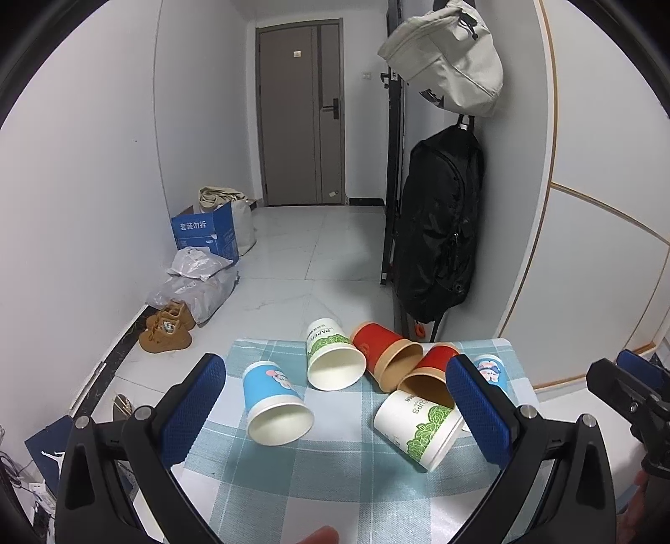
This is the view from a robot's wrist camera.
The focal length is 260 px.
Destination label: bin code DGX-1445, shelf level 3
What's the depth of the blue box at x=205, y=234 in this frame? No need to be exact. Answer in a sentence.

Seen from the camera, the blue box at x=205, y=234 lies at a depth of 121cm.

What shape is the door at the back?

A tall rectangle

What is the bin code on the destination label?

The bin code is DGX-1445.

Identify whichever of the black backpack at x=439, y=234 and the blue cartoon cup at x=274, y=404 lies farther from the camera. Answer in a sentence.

Comparing the black backpack at x=439, y=234 with the blue cartoon cup at x=274, y=404, the object at greater depth is the black backpack.

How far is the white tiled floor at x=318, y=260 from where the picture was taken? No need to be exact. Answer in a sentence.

The camera is separated from the white tiled floor at x=318, y=260 by 152cm.

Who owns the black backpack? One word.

Unknown

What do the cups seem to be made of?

Paper

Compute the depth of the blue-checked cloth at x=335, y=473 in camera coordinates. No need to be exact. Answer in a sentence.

The blue-checked cloth at x=335, y=473 has a depth from the camera of 21cm.

